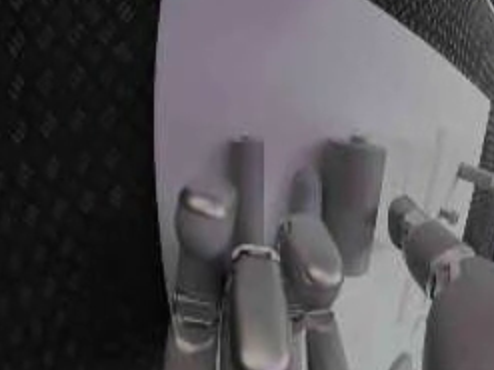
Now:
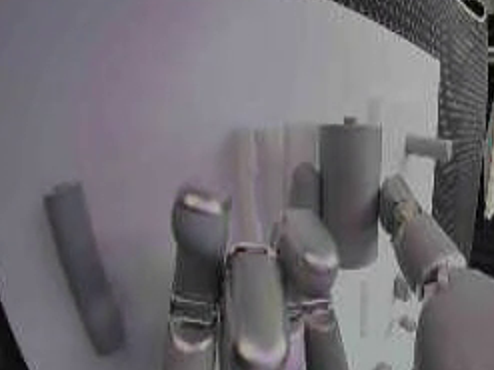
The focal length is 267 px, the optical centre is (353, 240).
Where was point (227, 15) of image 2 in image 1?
[358, 38]
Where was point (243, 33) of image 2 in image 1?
[366, 55]
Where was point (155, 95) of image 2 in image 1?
[304, 86]
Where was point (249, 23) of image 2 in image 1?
[371, 48]
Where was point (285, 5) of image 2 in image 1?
[394, 39]
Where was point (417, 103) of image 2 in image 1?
[468, 134]
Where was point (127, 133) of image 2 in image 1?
[281, 109]
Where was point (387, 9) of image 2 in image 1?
[458, 51]
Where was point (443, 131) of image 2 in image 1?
[485, 162]
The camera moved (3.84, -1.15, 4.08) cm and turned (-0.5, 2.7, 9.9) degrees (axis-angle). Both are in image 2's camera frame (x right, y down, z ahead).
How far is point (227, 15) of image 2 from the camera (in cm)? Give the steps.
In image 1: (358, 38)
Lens distortion: too large to triangulate
Depth ≈ 9.9 cm
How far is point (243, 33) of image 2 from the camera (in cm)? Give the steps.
In image 1: (366, 55)
Lens distortion: too large to triangulate
Depth ≈ 10.8 cm
